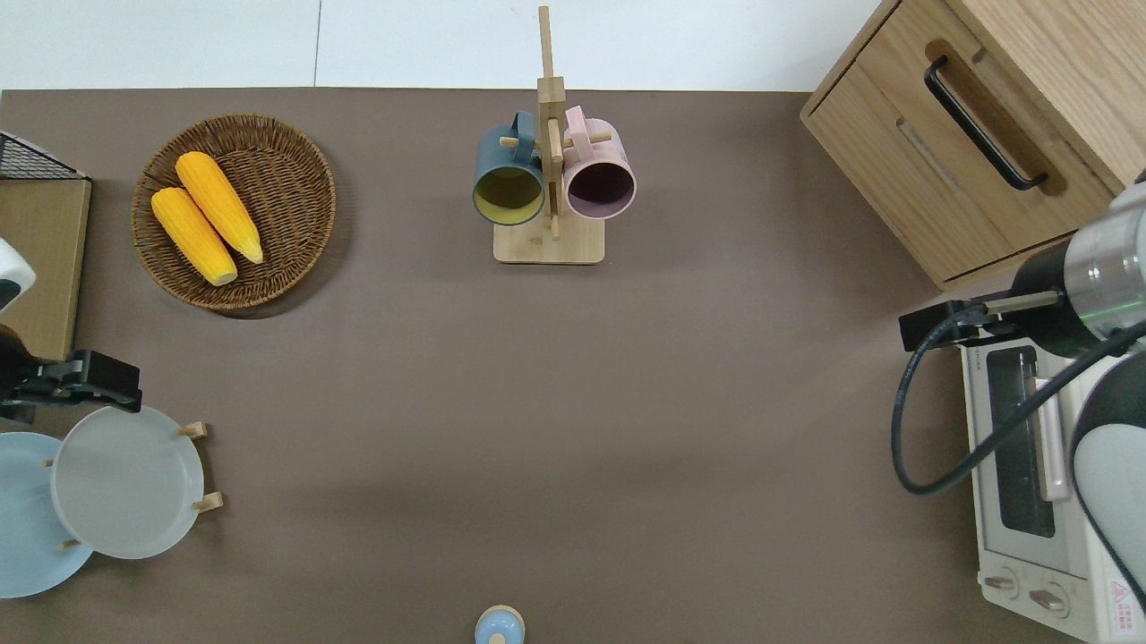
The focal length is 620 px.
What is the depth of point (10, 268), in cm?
39.1
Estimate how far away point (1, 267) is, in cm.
39.0
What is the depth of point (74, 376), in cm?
45.7
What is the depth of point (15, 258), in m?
0.396
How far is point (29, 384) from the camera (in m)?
0.452
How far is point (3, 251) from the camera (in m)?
0.395
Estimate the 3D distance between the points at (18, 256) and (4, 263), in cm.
1.1
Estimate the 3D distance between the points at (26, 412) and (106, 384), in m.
0.138
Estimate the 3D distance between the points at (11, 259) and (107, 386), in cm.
12.5
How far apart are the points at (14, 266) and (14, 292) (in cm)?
1.8
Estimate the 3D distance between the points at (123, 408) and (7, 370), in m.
0.112
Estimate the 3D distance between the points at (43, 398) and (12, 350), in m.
0.054
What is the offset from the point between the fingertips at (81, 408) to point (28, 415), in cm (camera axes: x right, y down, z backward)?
-4.2, 0.5, 0.6
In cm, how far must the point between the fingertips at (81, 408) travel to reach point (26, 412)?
4.3
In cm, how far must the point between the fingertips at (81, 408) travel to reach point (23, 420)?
4.4
